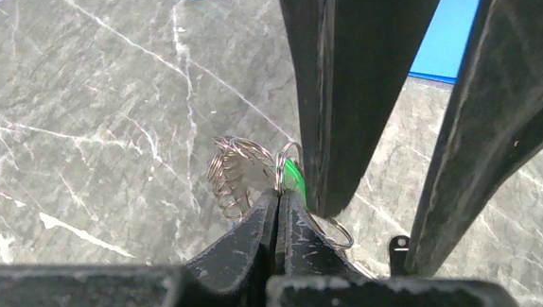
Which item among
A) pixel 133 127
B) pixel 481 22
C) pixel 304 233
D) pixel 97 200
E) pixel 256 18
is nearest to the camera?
pixel 481 22

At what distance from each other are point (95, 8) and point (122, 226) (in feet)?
1.056

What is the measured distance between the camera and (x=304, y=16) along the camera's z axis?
7.9 cm

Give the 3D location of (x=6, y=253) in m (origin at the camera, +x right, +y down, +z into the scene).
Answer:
(-0.223, 0.084, 0.357)

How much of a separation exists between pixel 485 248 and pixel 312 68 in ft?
1.030

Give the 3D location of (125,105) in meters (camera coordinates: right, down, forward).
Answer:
(-0.154, -0.051, 0.442)

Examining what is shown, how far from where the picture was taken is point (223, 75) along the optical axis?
0.458 m

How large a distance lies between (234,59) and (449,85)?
0.793 ft

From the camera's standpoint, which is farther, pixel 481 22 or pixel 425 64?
pixel 425 64

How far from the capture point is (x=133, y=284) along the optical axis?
0.034 meters

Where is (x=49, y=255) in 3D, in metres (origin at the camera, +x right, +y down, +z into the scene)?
(-0.185, 0.086, 0.354)

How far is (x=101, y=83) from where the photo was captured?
1.514 ft

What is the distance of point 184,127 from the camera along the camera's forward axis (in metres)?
0.419

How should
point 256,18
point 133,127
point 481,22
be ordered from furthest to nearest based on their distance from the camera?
point 256,18 > point 133,127 > point 481,22

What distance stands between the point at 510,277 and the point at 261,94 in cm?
28.7

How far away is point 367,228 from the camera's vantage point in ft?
1.135

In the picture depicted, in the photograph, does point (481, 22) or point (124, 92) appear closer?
point (481, 22)

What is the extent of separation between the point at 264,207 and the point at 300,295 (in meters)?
0.089

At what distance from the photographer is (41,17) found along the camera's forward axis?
53.4 centimetres

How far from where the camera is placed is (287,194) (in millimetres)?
137

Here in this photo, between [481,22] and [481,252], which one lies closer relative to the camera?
[481,22]

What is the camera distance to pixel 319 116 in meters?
0.088

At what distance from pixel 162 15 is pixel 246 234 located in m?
0.482
